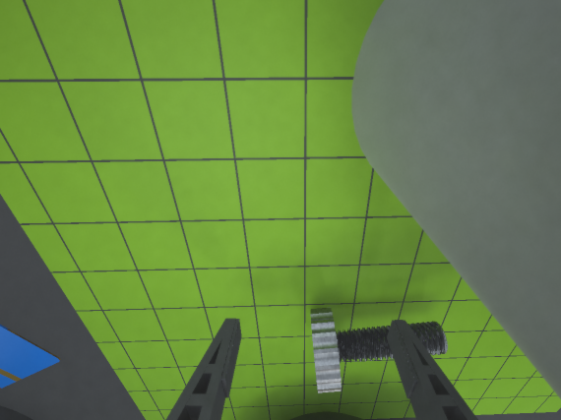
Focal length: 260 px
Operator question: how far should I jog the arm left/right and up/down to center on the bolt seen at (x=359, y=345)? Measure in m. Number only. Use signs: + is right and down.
0.022, 0.017
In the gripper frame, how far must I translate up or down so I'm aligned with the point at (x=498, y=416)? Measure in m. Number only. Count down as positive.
0.160
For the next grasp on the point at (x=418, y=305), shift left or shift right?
right
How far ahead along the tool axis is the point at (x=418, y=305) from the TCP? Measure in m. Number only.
0.027
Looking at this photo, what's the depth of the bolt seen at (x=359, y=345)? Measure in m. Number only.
0.128
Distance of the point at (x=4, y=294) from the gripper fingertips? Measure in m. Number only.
0.165
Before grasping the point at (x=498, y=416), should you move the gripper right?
yes
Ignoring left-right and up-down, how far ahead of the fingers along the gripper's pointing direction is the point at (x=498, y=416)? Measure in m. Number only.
0.034
